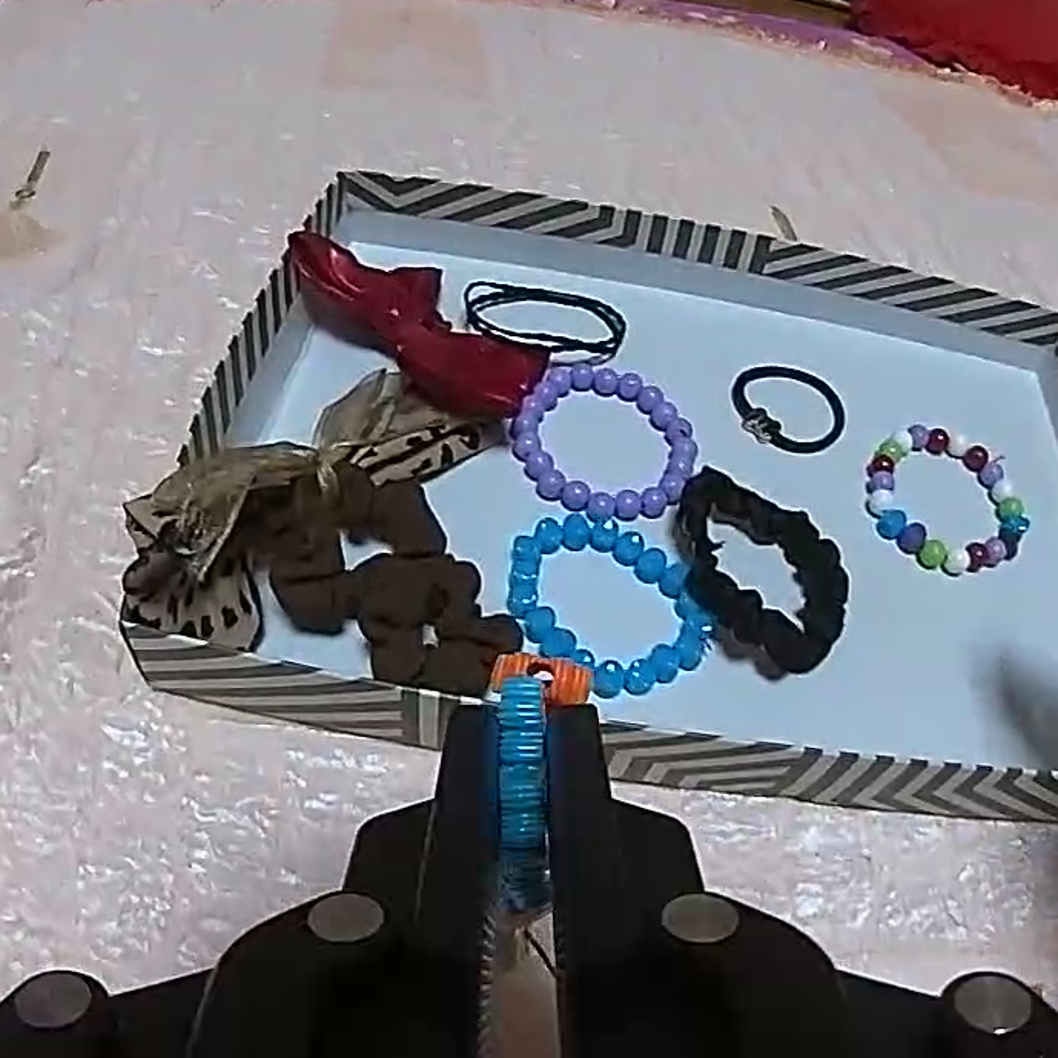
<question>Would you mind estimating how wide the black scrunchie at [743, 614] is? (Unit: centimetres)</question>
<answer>About 6.5 centimetres</answer>
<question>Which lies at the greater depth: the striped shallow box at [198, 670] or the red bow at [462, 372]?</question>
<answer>The red bow</answer>
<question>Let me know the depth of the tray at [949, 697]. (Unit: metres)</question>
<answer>About 0.282 metres</answer>
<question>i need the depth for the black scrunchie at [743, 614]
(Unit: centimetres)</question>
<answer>About 27.1 centimetres</answer>
